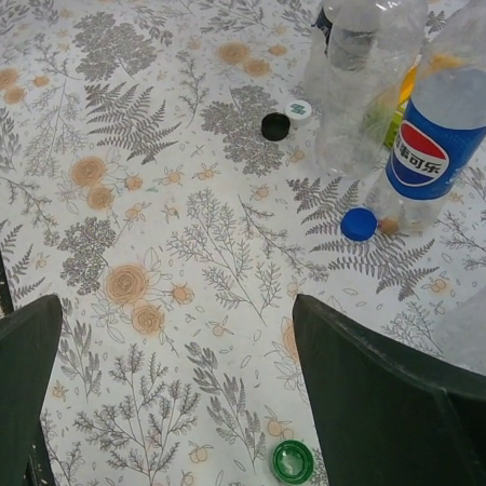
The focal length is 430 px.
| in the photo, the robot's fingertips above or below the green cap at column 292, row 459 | above |
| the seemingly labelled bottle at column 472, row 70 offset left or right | right: 16.5 cm |
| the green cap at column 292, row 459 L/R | right |
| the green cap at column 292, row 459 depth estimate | 31.4 cm |
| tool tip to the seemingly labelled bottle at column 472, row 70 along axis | 14.9 cm |
